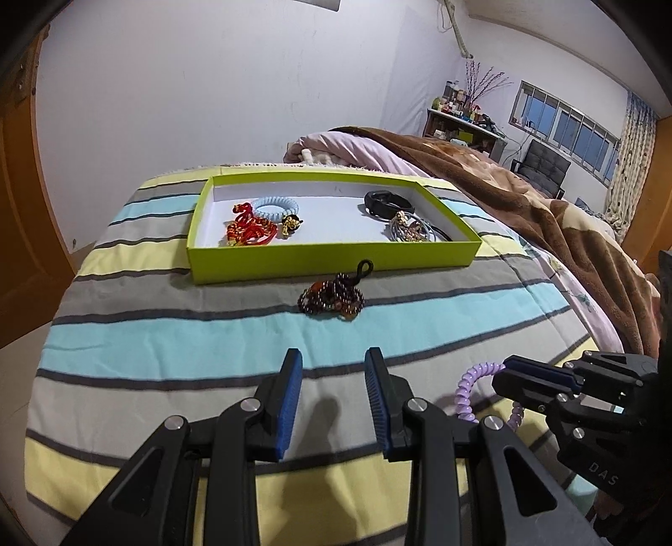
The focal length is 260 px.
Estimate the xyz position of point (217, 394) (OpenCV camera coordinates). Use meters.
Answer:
(-0.064, 0.059, 0.126)

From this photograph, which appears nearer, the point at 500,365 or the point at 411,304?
the point at 500,365

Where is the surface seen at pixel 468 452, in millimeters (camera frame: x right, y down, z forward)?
(43, 52, 62)

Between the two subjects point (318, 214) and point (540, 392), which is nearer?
point (540, 392)

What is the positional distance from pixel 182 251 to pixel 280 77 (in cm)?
127.6

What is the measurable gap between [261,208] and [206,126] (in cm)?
103.3

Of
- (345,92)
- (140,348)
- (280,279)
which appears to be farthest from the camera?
(345,92)

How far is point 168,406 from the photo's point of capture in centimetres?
11.3

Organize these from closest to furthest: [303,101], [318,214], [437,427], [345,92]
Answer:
1. [437,427]
2. [318,214]
3. [303,101]
4. [345,92]

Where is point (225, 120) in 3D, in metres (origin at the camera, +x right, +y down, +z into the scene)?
(-0.498, -0.789, 0.947)

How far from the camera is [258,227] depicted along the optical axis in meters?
0.23

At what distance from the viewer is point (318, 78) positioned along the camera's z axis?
1.08 metres

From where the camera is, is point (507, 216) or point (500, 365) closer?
point (500, 365)

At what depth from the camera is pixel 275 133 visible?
1.17 m

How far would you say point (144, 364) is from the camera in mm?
125

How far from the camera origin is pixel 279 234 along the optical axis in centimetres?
23.7

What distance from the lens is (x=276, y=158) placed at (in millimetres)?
1286

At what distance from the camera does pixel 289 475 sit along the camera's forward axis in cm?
10.2

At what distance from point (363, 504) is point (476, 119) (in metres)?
2.74

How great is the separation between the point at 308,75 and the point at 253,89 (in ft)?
1.08

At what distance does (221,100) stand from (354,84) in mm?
856

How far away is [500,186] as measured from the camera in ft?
2.80

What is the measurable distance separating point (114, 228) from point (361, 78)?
1.69 metres
